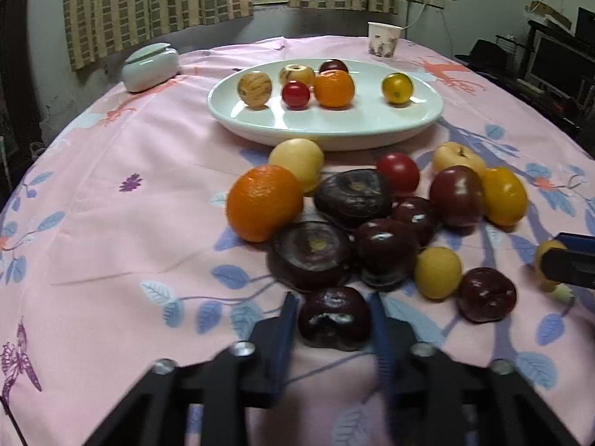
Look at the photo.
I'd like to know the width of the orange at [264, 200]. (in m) 0.043m wide.
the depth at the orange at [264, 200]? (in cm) 13.1cm from the camera.
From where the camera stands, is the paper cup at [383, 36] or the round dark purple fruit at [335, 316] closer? The round dark purple fruit is the nearer one.
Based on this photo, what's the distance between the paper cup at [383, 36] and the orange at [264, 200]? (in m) 0.508m or so.
